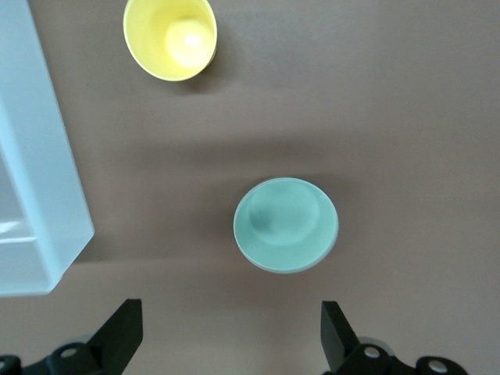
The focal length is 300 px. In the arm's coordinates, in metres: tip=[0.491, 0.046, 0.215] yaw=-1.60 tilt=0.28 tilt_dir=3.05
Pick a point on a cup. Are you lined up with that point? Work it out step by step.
Cup: pixel (170, 34)
Spot straight below the gripper: (246, 176)
Offset right in the image ≈ -0.075 m
Offset up in the image ≈ 0.156 m
Image right, in the arm's axes = (cos(yaw), sin(yaw)) = (cos(-1.60), sin(-1.60)) = (-0.029, -1.000)
Image up, in the arm's axes = (-sin(yaw), cos(yaw)) = (1.000, -0.029)
Move = offset right · image right + offset up · image up = -0.075 · (-0.029, -1.000) + 0.156 · (1.000, -0.029) = (0.158, 0.070) m
Target = tip + move = (0.491, 0.046) + (0.158, 0.070) = (0.649, 0.116) m
Length of the move = √(0.158² + 0.070²) = 0.173 m
Lined up (within 0.02 m)? 0.173 ≥ 0.02, so no
